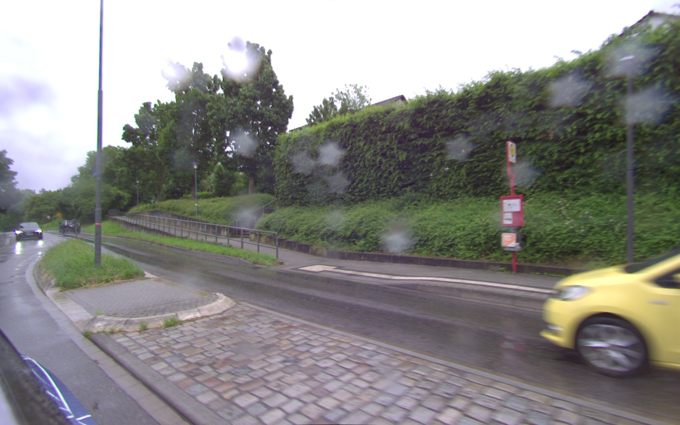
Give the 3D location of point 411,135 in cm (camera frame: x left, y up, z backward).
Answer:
(-294, 284, -1358)

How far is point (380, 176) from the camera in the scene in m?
15.0

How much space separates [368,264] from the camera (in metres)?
11.4

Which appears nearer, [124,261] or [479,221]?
[124,261]

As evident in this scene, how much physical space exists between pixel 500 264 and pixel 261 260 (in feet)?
24.4

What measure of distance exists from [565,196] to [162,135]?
30.5 metres

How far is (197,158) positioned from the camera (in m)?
30.8

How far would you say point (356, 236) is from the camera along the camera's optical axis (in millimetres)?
13308

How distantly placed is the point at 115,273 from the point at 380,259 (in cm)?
755

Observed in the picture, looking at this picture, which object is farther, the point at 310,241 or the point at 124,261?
the point at 310,241

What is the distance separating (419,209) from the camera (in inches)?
511

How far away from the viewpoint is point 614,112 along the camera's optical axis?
31.9 ft

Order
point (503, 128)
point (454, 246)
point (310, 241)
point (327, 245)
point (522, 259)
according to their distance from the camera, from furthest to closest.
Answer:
point (310, 241), point (327, 245), point (503, 128), point (454, 246), point (522, 259)

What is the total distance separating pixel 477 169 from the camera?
12.1 m

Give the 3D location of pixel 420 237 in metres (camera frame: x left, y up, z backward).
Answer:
(-2.74, -0.82, -11.24)

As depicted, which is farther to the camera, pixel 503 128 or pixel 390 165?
pixel 390 165

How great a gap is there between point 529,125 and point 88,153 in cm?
8127

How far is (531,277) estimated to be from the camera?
7.84 m

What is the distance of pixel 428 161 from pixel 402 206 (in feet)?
6.44

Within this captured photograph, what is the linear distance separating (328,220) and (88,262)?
812 centimetres

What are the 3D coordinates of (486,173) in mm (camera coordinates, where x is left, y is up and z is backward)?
(-5091, 1222, -11825)

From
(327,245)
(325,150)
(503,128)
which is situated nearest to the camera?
(503,128)

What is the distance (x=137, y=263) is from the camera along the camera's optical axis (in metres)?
9.02
